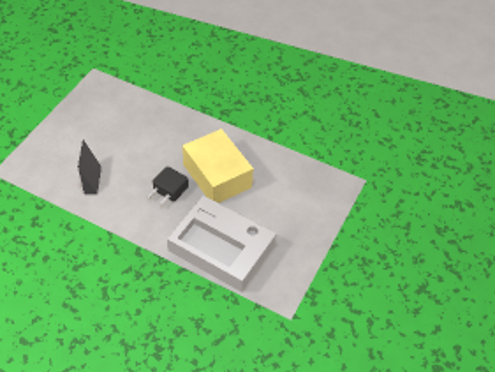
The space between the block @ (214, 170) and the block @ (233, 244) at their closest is 0.3 inches.
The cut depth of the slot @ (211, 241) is 0.5 inches.
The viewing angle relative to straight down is 38 deg.
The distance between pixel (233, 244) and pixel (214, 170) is 3.9 inches.
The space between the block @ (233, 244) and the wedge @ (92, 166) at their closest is 4.9 inches.
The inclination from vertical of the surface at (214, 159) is 90 deg.
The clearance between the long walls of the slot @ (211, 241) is 1.4 inches.
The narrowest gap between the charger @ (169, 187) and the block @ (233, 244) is 1.3 inches.
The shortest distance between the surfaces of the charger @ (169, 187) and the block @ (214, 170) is 0.5 inches.
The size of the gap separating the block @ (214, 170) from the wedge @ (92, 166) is 4.2 inches.
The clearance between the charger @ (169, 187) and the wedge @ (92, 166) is 2.6 inches.
